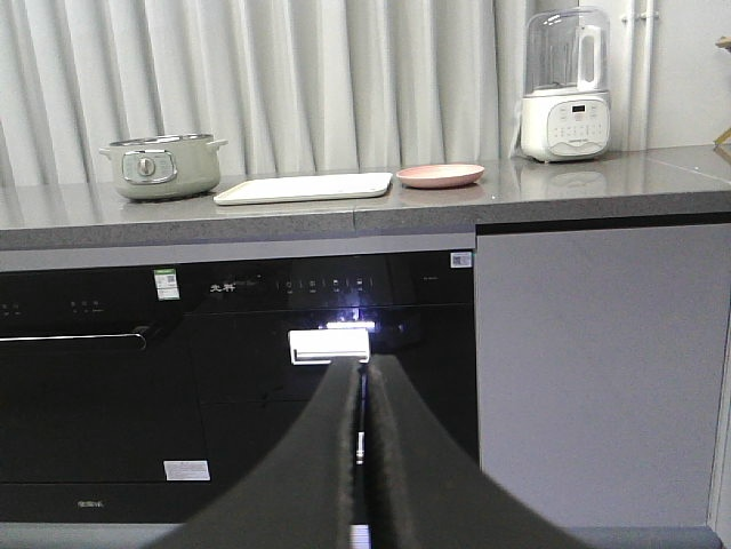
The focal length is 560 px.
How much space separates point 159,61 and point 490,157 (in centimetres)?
99.3

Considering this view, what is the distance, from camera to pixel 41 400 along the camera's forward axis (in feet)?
4.069

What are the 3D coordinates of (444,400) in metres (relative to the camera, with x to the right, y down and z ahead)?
(0.164, 0.291, 1.146)

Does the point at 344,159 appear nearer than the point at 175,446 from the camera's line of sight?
No

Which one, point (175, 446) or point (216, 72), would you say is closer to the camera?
point (175, 446)

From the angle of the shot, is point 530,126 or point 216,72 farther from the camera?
point 216,72

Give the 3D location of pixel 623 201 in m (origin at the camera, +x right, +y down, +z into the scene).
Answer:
(0.461, -0.099, 1.011)

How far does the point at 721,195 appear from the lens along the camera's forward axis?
3.259 ft

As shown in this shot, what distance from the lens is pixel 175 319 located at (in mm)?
1145

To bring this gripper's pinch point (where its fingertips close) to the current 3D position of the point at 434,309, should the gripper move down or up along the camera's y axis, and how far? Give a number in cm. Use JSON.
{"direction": "down", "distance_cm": 7.0}

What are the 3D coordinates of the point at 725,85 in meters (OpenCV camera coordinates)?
(0.975, -0.465, 1.530)

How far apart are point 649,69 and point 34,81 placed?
176.8cm

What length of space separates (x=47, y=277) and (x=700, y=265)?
1.272 metres

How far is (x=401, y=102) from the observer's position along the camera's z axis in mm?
1614

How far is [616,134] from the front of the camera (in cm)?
158.2

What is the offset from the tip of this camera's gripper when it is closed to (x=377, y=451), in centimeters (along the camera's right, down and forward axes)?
(0.2, -0.5, -4.7)

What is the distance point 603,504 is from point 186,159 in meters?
1.205

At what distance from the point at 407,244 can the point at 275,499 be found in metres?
0.993

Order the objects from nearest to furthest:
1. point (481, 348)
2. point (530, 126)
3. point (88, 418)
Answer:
point (481, 348), point (88, 418), point (530, 126)

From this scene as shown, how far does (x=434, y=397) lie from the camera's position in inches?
45.10

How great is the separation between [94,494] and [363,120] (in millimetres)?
1177

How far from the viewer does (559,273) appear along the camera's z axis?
103.6 centimetres

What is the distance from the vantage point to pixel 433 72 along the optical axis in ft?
5.115

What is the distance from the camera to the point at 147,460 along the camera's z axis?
1277 mm

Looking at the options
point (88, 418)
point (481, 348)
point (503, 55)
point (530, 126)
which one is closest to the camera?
point (481, 348)

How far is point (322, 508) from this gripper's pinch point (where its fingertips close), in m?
0.056

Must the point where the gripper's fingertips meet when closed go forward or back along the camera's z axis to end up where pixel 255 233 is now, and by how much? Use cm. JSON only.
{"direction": "forward", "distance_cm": 94.5}
